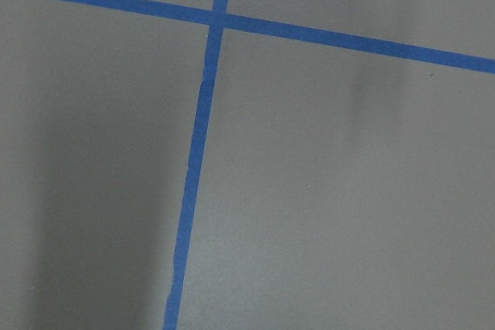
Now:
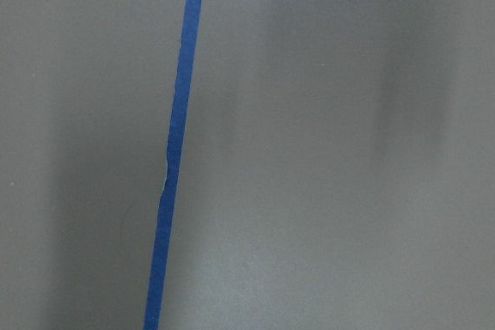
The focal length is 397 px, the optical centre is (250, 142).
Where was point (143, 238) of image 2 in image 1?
out of view
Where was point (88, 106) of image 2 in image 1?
[102, 218]
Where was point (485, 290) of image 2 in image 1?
out of view
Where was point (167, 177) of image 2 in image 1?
[173, 279]
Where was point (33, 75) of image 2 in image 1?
[52, 190]
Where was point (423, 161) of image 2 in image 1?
[392, 265]
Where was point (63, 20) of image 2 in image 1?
[81, 142]
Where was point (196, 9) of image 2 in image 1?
[201, 136]
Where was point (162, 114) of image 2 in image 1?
[170, 225]
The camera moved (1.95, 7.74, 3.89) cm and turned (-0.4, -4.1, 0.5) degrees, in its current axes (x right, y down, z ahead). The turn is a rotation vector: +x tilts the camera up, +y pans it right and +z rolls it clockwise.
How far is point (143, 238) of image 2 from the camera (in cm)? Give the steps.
Match in image 1: out of view, so can't triangulate
Depth ≈ 26.4 cm
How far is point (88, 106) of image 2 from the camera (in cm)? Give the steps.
Match in image 1: (102, 218)
Lens distortion: small
With the camera's turn undone = (102, 218) rotated by (0.4, 4.1, -0.5) degrees = (134, 215)
Parallax in y = 215 - 106 = 109 px
Pixels from centre = 215 - 142 = 73 px
Depth = (focal length × move down - pixels from centre × move ahead) / parallax = (397 × 7.74 - 73 × 3.89) / 109 = (3072.78 - 283.97) / 109 = 2788.81 / 109 = 25.6 cm
